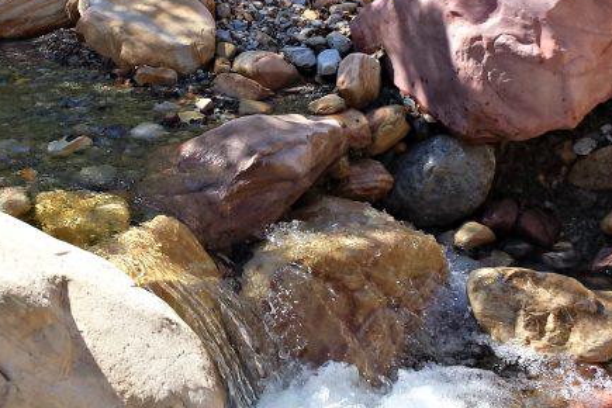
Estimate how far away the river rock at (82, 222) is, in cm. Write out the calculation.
Opposite edges: (32, 216), (130, 222)
Physical size ≈ 37.5 cm
Apparent size = √((130 - 32)² + (222 - 216)²) = 98 px
Focal length ≈ 1080 px
Distance = focal length · physical size / apparent size = 1080 · 37.5 / 98 = 413.3 cm
